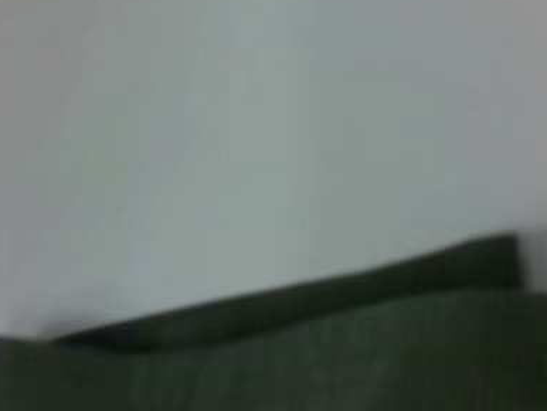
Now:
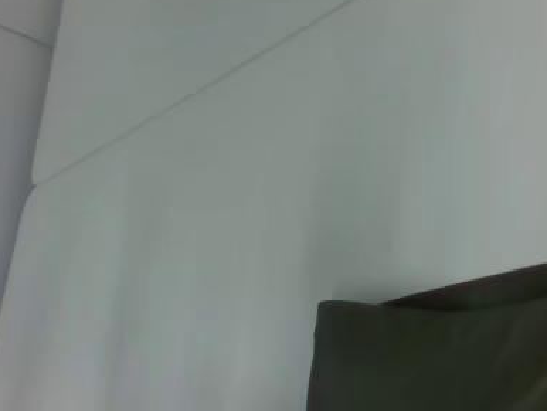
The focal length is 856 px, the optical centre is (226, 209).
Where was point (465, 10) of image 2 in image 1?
out of view
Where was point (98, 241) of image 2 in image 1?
out of view
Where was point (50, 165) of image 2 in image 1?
out of view
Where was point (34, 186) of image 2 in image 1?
out of view
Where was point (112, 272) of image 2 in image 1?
out of view
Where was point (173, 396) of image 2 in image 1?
out of view
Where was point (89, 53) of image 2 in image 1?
out of view
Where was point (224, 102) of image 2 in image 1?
out of view
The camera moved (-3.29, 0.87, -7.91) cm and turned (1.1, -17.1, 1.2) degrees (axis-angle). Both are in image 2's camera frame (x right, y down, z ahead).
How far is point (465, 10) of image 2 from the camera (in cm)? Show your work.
In image 1: out of view, so can't triangulate
Depth by eye ≈ 44.8 cm
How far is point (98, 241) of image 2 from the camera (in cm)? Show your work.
In image 1: out of view, so can't triangulate
Depth by eye ≈ 77.7 cm
